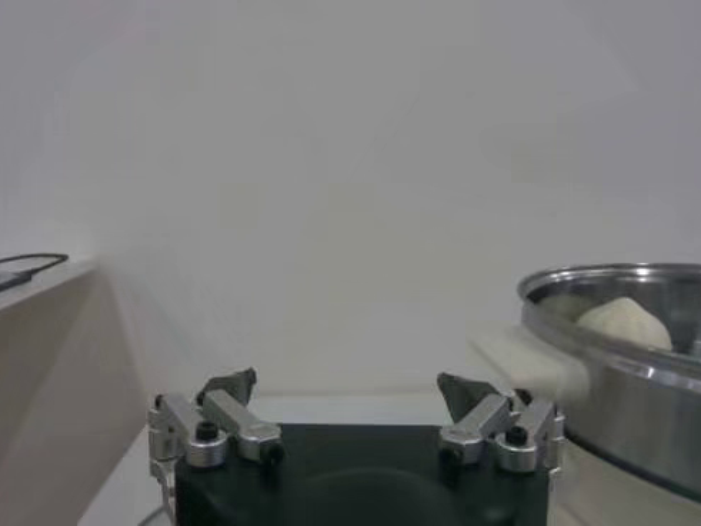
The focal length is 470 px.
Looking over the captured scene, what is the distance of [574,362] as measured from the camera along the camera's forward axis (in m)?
0.287

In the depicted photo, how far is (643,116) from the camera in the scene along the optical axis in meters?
0.615

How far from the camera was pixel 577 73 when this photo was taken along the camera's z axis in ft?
1.977

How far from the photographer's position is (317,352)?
667mm

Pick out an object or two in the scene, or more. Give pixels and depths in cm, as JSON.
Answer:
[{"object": "steamer wall", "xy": [671, 379], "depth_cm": 24.1}]

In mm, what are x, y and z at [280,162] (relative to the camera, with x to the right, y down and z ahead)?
(-92, -132, 613)

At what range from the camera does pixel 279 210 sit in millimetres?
626

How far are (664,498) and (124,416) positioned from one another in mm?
666

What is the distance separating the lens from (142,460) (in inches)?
20.48

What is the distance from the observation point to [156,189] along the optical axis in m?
0.614

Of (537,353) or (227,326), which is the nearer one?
(537,353)

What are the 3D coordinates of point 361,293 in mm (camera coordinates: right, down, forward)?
(15, 42, 653)

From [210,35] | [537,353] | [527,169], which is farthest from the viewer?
[527,169]

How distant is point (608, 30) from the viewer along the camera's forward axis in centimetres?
59.3

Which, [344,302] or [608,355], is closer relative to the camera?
[608,355]

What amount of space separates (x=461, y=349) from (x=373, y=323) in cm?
13.2

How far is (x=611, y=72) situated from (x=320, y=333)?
0.507 meters

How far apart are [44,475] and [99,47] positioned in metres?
0.626
